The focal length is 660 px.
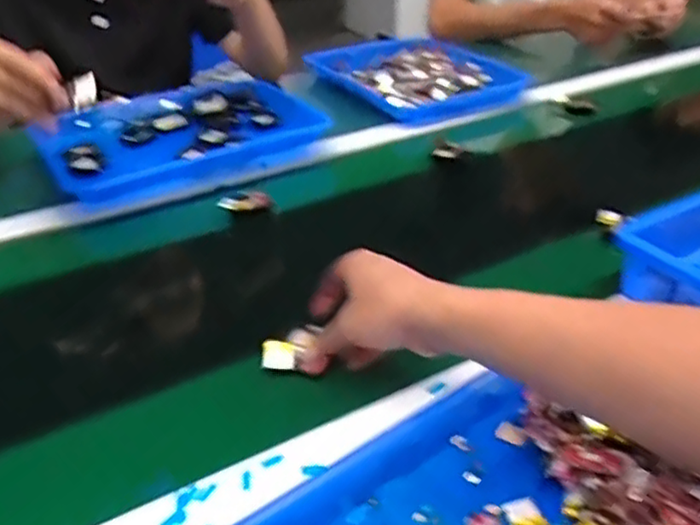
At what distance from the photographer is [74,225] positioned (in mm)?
710

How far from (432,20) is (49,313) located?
93.3cm

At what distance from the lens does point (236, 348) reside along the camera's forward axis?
1286mm

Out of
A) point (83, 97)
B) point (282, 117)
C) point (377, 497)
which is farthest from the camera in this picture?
point (282, 117)

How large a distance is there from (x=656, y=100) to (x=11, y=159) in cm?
109.1

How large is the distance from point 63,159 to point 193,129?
168mm

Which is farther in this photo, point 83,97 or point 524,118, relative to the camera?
point 524,118

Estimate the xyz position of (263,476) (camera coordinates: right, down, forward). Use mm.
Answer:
(-55, 137, 426)

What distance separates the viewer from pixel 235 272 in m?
0.99

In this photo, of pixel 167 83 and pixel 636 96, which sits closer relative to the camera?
pixel 167 83

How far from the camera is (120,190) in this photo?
725 millimetres

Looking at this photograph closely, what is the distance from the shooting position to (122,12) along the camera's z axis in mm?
980

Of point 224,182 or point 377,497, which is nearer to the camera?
point 377,497

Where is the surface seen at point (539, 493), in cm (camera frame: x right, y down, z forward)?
(11.5, 14.1, 40.3)

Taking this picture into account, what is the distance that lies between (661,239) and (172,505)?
0.49m

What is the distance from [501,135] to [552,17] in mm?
249

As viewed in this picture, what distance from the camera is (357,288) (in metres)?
0.46

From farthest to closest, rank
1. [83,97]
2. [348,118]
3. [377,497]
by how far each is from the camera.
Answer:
[348,118], [83,97], [377,497]

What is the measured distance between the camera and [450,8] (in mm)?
1235

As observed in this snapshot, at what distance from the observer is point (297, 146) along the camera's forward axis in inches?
32.45

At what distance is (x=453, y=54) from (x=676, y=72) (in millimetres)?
384

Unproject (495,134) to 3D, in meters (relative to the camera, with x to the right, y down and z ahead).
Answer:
(0.222, -0.195, 1.011)

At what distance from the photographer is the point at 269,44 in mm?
954
